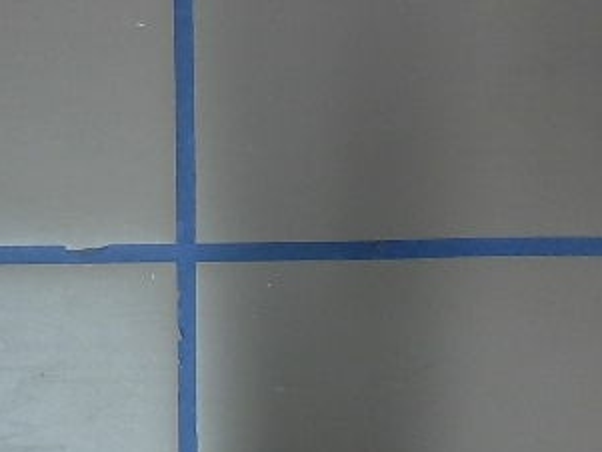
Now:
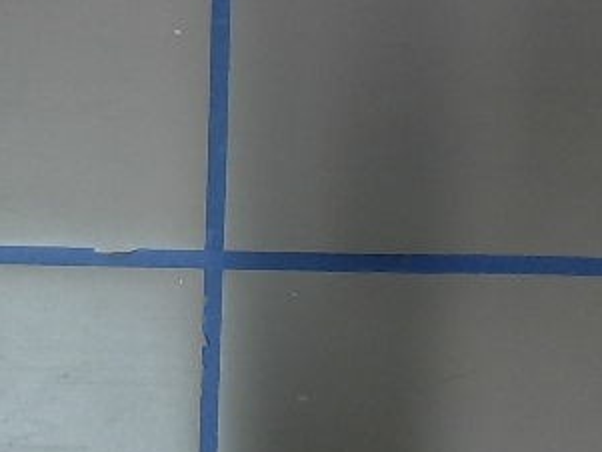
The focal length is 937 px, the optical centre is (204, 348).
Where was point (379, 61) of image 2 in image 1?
[344, 46]
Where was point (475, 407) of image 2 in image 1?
[455, 392]
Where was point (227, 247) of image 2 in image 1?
[198, 239]
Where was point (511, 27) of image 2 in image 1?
[476, 7]
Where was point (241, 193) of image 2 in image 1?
[210, 184]
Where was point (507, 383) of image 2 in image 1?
[487, 367]
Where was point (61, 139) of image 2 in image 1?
[27, 136]
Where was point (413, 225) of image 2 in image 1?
[385, 210]
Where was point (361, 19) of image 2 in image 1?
[324, 5]
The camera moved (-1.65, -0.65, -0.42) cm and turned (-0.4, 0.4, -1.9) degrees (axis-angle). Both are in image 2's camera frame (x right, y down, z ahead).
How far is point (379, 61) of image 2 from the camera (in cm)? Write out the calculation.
Match in image 1: (344, 46)
Lens distortion: small
Corrected for the turn = (344, 46) rotated by (0.4, -0.4, 1.9) degrees = (348, 44)
Shift in x = 348 - 379 = -31 px
Pixels from centre = 348 - 204 = 144 px
Depth = (focal length * move right - pixels from centre * move ahead) / shift = (937 * (-1.65) - 144 * (-0.42)) / (-31) = (-1546.05 - (-60.48)) / (-31) = -1485.57 / (-31) = 47.9 cm
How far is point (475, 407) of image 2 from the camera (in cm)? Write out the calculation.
Match in image 1: (455, 392)
Lens distortion: small
Corrected for the turn = (455, 392) rotated by (0.4, -0.4, 1.9) degrees = (446, 394)
Shift in x = 446 - 475 = -29 px
Pixels from centre = 446 - 204 = 242 px
Depth = (focal length * move right - pixels from centre * move ahead) / shift = (937 * (-1.65) - 242 * (-0.42)) / (-29) = (-1546.05 - (-101.64)) / (-29) = -1444.41 / (-29) = 49.8 cm
